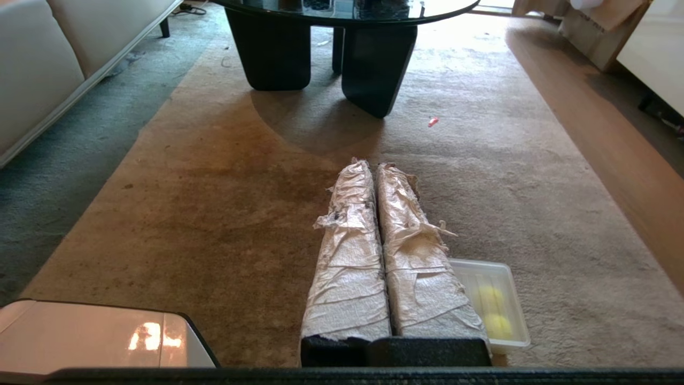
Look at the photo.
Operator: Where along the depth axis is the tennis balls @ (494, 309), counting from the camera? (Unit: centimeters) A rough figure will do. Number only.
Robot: 70
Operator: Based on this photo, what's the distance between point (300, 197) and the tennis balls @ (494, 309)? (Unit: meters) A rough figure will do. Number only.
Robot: 0.55
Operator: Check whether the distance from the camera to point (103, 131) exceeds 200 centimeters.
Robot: no
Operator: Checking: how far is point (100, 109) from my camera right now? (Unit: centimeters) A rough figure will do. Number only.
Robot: 118
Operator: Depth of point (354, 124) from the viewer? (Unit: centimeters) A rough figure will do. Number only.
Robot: 120
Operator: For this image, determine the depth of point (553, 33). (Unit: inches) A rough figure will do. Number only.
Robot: 76
